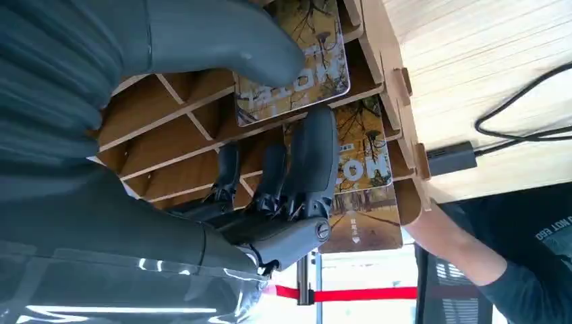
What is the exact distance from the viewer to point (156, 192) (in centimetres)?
19.6

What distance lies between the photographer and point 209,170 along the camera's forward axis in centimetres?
18.3

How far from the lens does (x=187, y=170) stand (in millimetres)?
191

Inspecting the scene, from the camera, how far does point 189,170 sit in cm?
19.1

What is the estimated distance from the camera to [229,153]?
0.15m

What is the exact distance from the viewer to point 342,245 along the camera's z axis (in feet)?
0.57

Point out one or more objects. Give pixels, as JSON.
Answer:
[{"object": "card", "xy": [327, 55]}]

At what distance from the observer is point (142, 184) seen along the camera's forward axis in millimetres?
198

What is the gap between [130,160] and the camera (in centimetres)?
18.3
